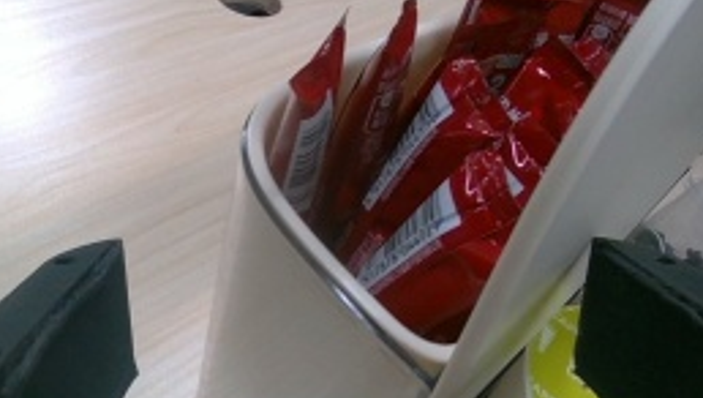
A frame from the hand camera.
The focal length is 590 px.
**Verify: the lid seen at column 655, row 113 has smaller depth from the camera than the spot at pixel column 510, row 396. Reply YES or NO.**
YES

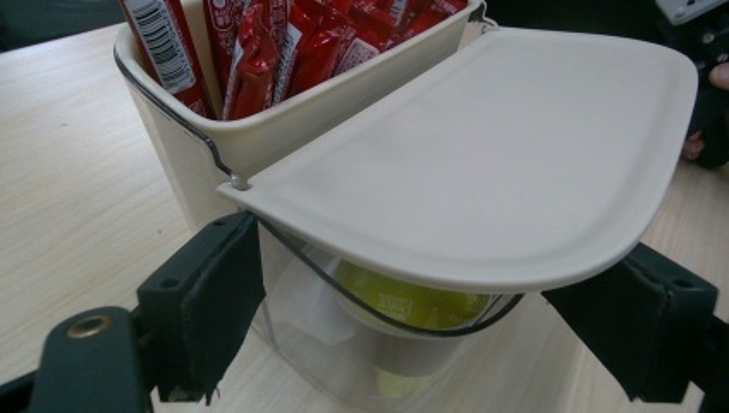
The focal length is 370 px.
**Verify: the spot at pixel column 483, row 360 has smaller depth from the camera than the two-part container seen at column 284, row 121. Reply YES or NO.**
NO

